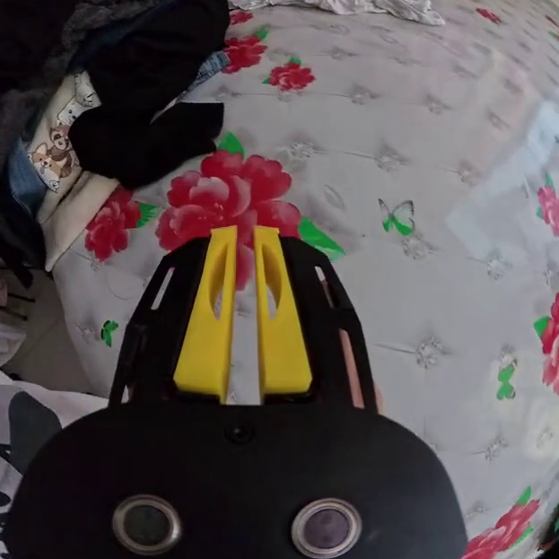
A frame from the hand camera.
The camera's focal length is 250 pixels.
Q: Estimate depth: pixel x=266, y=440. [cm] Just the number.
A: 4.9
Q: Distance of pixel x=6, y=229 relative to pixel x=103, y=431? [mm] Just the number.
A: 499
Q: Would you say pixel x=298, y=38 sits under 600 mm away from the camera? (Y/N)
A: Y
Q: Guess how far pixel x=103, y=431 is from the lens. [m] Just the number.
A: 0.043
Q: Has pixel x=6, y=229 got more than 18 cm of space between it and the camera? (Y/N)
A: Y
